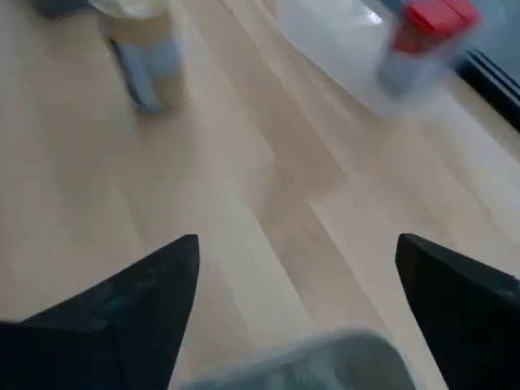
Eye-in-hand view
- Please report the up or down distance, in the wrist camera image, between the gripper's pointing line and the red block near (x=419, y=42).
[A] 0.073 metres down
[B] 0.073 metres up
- [B] 0.073 metres up
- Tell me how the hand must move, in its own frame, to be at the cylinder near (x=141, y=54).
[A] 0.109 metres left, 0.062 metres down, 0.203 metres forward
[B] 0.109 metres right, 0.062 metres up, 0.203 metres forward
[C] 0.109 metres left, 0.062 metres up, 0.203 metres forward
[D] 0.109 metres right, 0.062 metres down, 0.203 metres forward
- [C] 0.109 metres left, 0.062 metres up, 0.203 metres forward
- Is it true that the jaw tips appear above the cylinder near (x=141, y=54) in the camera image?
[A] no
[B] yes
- [A] no
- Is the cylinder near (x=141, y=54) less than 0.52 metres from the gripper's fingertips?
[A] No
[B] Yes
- [B] Yes
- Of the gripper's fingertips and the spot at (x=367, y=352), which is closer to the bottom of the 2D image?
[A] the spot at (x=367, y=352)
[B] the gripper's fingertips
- [A] the spot at (x=367, y=352)
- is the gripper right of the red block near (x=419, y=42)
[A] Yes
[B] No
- [B] No
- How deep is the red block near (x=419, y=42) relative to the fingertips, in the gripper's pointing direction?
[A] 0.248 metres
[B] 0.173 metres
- [A] 0.248 metres
